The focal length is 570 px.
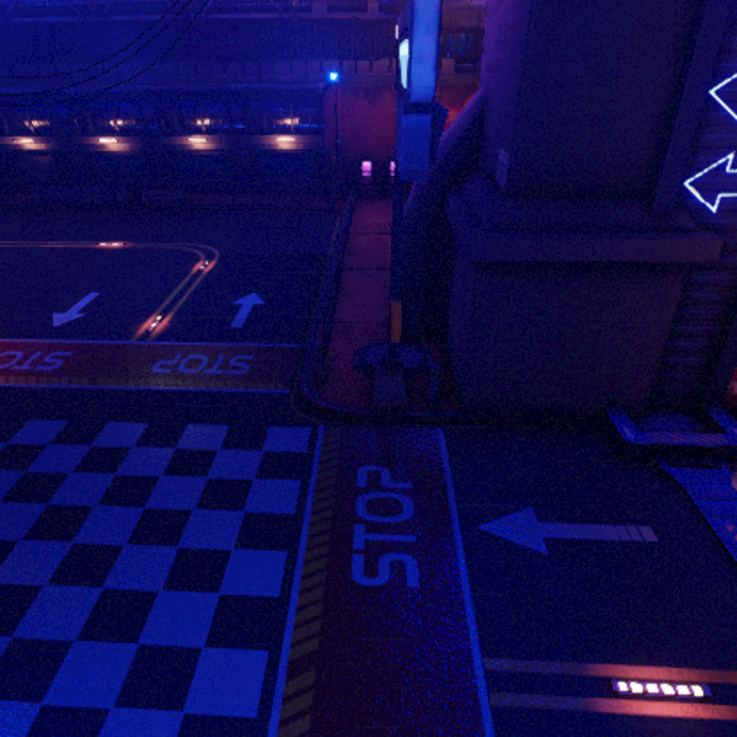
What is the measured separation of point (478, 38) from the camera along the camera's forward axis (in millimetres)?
30622

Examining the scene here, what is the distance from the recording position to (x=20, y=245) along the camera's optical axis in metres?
24.5

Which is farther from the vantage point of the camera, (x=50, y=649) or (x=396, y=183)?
(x=396, y=183)

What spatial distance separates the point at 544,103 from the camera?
10220 mm

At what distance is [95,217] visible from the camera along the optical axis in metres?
29.1

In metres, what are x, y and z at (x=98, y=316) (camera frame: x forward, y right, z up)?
(17.63, -8.59, 1.60)

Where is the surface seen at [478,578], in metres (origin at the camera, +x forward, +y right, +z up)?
(8.76, 1.68, -3.26)

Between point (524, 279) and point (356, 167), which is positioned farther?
point (356, 167)

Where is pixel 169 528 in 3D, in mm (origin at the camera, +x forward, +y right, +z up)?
(9502, -3456, -2776)

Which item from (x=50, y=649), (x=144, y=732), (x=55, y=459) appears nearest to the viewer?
(x=144, y=732)

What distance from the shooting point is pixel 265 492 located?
34.1 ft

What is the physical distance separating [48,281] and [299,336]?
425 inches

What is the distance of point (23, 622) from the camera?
25.4ft

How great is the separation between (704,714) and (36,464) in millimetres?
11722

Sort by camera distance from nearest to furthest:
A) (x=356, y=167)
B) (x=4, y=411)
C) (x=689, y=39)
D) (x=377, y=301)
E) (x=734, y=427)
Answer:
(x=689, y=39) < (x=734, y=427) < (x=4, y=411) < (x=377, y=301) < (x=356, y=167)

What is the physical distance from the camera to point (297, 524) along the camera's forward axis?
967cm

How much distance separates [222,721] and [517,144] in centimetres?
1015

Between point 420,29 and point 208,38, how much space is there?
3113 cm

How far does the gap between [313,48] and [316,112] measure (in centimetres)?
478

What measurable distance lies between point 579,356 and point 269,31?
28.5 m

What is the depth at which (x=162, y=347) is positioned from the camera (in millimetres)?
15776

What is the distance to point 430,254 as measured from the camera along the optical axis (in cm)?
1512

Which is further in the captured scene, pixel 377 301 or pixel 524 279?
pixel 377 301
